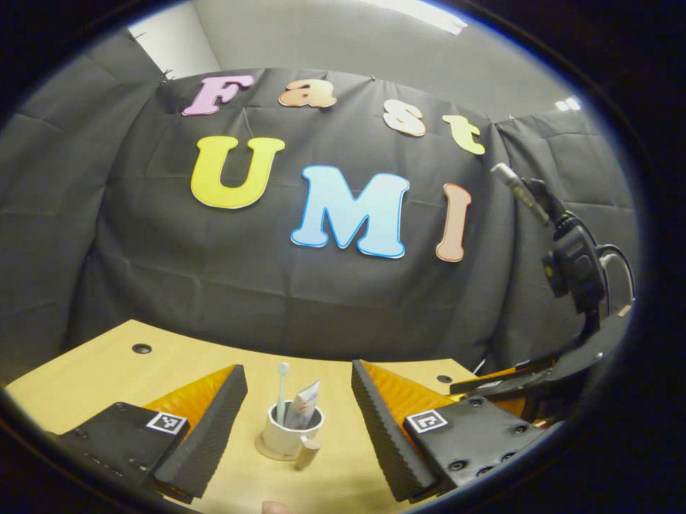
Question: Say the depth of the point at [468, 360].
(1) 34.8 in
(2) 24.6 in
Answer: (1)

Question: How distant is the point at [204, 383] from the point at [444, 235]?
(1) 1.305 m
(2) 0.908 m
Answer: (2)

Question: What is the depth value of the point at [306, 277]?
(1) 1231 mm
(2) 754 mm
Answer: (2)

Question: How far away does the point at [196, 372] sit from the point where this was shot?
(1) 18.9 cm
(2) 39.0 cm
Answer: (2)

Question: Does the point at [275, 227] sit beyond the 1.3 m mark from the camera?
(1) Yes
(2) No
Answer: (2)

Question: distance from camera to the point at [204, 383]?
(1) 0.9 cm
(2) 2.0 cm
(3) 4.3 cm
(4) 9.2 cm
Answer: (4)

